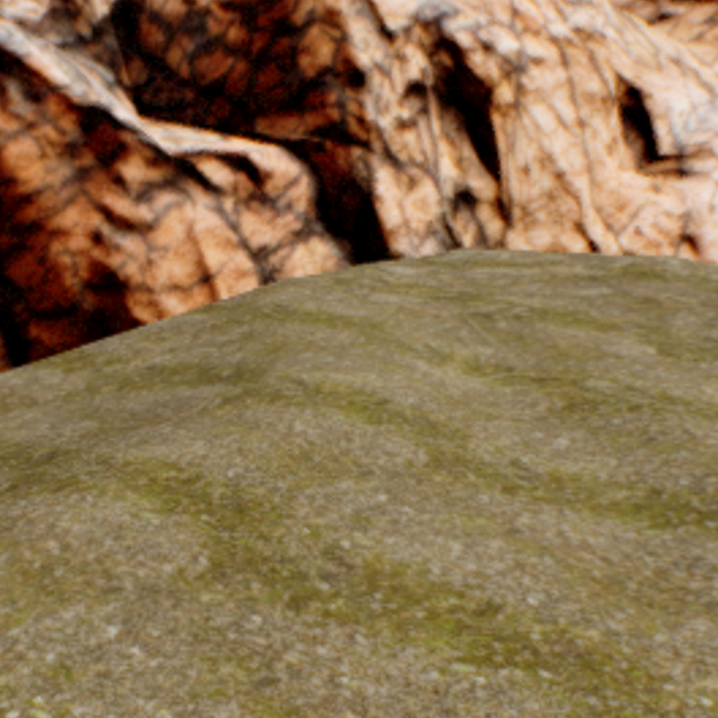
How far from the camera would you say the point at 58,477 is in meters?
8.33

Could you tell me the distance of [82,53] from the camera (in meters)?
21.8

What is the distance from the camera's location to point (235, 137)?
2116cm

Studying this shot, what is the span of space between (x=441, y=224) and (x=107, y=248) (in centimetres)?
812

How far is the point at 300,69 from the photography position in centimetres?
2164

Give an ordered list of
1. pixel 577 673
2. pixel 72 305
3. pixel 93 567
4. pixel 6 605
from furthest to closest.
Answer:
pixel 72 305, pixel 93 567, pixel 6 605, pixel 577 673

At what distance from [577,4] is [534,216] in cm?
717

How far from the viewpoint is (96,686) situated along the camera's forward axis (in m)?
4.75

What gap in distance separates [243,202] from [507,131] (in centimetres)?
794

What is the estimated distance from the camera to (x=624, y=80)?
30.9m

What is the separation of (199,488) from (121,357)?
669 centimetres

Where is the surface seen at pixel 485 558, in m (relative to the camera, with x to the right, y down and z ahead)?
(0.94, 1.57, 6.76)

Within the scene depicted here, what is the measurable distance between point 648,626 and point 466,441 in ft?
12.4

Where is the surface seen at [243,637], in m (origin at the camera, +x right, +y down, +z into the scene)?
(-0.75, 1.81, 5.39)

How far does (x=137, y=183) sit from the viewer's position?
19.6 meters

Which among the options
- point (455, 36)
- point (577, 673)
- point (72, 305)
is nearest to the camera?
point (577, 673)

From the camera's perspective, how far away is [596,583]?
259 inches

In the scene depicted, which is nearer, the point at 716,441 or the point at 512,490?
the point at 512,490

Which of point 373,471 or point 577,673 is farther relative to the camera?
point 373,471

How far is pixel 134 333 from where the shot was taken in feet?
50.3

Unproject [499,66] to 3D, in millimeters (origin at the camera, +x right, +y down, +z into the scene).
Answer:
(3359, -7282, 24416)

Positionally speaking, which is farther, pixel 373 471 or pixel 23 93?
pixel 23 93

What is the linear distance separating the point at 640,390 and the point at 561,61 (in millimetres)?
16643
